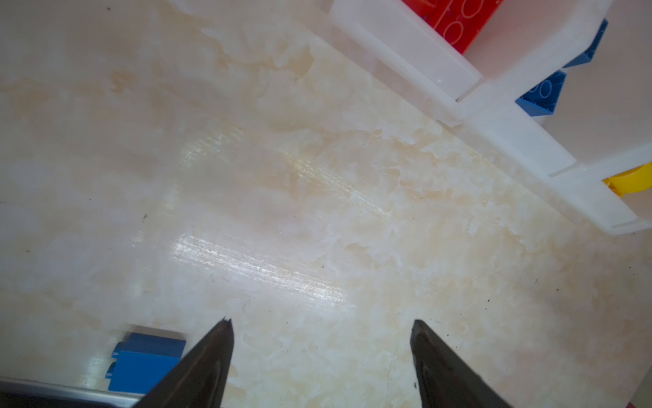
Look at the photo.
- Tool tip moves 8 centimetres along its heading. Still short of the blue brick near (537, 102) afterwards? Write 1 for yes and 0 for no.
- 1
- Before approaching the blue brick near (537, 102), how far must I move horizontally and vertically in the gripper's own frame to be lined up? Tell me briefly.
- Move 19.2 centimetres to the right and 6.9 centimetres up.
